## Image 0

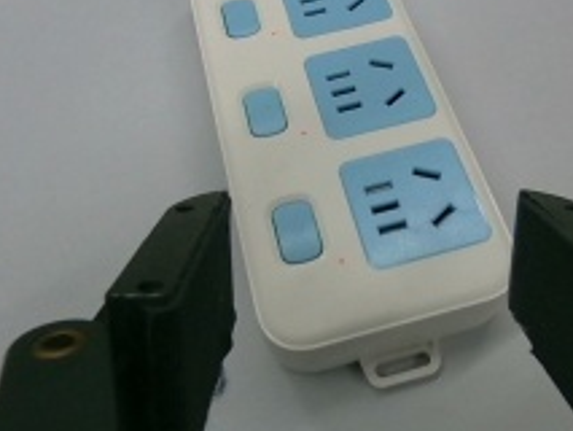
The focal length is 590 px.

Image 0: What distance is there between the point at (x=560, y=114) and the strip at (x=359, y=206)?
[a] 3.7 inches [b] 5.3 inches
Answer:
a
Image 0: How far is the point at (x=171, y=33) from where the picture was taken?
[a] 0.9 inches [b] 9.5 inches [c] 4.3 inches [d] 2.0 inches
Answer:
b
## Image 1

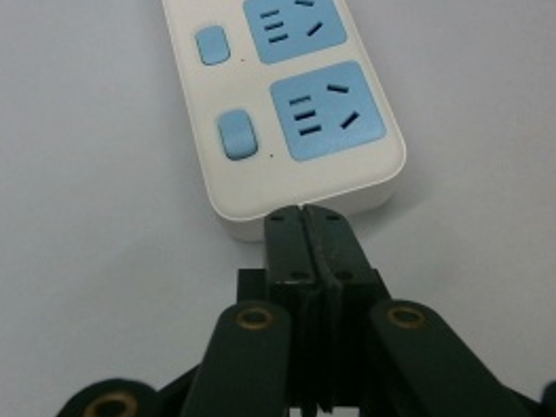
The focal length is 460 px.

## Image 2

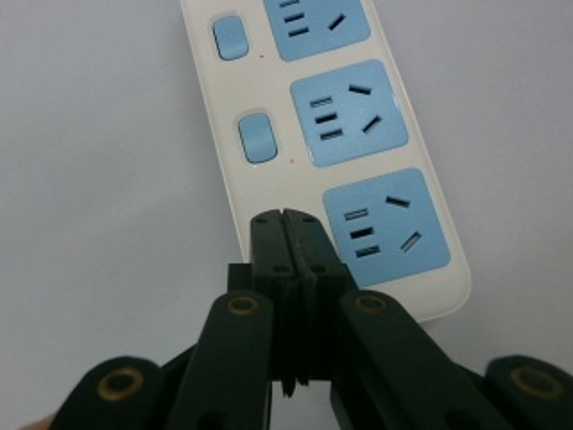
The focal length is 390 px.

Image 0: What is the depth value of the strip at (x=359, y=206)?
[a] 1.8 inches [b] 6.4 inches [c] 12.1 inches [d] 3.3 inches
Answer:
b
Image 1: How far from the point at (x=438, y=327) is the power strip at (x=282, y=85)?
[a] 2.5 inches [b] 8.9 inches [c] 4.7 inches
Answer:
c
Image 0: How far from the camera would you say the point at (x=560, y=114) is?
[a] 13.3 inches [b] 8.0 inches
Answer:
b
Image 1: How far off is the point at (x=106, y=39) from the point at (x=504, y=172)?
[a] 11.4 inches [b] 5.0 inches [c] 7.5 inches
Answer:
c
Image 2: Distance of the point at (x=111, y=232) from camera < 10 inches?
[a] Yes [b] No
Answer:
a
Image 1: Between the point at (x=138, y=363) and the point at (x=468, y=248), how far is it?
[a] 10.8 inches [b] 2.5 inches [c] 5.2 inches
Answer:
c
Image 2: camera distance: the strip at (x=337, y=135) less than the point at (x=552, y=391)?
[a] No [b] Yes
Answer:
a
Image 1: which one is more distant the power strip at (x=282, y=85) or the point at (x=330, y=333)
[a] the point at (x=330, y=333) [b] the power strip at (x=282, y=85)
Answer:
b
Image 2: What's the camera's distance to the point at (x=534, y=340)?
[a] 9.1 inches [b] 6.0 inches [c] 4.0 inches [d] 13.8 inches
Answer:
b
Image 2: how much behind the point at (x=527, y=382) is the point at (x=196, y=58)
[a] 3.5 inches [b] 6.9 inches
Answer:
a
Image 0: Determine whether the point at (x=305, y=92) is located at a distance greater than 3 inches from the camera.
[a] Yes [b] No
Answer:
a
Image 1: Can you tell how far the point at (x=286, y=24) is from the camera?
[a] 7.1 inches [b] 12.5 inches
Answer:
a
